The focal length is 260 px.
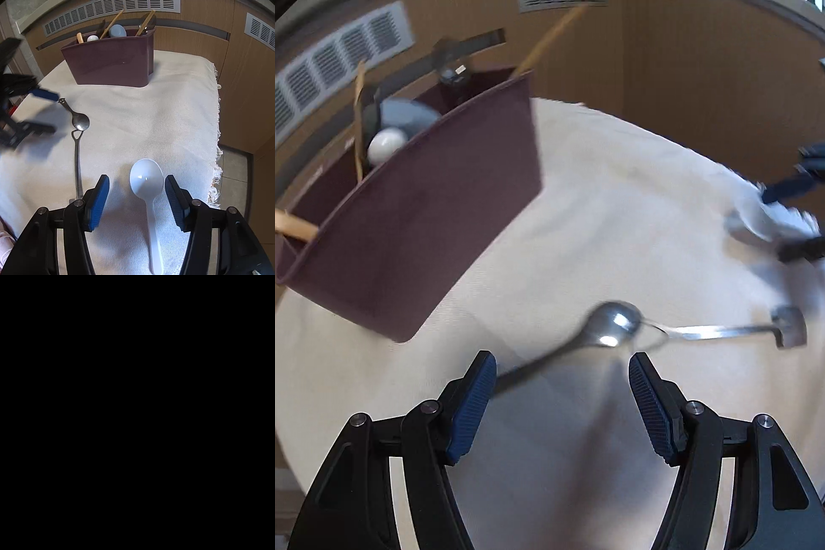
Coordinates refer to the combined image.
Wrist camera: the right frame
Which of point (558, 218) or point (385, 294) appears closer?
point (385, 294)

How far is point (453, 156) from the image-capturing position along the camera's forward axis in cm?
12.2

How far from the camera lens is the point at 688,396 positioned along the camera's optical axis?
0.12 metres

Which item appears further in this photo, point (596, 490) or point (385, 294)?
point (385, 294)

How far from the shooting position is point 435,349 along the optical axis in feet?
0.51

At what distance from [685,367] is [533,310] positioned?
0.331ft

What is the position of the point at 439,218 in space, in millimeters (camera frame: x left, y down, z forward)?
(64, -33, 138)

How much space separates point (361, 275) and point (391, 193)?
44 millimetres

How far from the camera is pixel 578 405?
13.1 cm

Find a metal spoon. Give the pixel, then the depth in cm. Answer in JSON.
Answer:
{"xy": [613, 323], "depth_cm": 15.1}

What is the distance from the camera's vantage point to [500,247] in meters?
0.19

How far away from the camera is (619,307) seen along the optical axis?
0.16m

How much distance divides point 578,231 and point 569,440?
139 millimetres

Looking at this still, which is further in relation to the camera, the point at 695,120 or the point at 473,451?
the point at 695,120

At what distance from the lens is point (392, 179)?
0.10 metres

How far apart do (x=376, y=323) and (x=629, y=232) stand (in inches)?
7.15

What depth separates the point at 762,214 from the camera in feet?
0.55

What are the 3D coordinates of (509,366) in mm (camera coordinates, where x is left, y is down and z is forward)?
(24, 54, 146)

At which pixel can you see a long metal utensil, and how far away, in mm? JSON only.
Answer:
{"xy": [722, 330], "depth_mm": 138}
